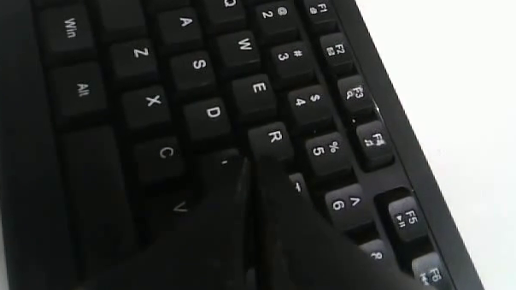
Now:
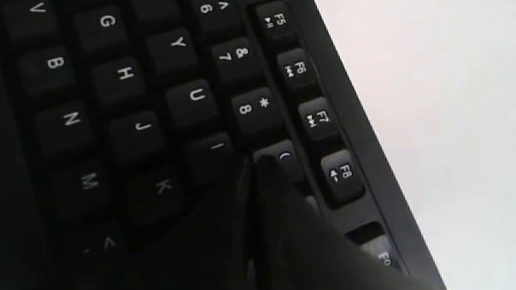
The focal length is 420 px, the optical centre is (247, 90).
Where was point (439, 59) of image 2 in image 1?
out of view
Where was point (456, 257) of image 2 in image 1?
out of view
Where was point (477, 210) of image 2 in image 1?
out of view
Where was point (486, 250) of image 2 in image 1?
out of view
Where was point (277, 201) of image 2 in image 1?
on the gripper
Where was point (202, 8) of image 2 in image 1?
[335, 204]
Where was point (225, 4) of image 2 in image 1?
[357, 200]
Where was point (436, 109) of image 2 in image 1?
out of view
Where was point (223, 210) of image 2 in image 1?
on the gripper
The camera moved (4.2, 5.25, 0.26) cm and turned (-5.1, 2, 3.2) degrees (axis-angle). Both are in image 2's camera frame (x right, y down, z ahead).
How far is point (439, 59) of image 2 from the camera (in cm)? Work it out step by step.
In image 1: out of view, so can't triangulate
Estimated depth ≈ 18.3 cm
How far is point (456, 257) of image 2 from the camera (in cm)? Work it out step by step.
In image 1: out of view, so can't triangulate
Estimated depth ≈ 15.8 cm
